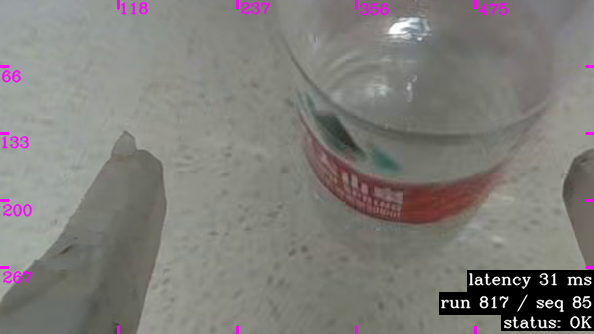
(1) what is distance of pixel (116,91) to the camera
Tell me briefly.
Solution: I'd say 245 millimeters.
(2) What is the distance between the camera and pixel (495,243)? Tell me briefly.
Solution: The depth is 202 millimeters.
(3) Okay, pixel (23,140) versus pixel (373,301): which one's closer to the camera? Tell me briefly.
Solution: The nearer one is pixel (373,301).
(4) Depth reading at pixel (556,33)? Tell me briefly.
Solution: 234 millimeters, roughly.
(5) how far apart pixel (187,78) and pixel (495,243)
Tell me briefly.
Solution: Around 139 millimeters.
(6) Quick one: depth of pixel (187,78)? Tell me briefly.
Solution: Approximately 244 millimeters.
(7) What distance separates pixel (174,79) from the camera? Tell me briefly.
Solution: The camera is 244 millimeters from pixel (174,79).
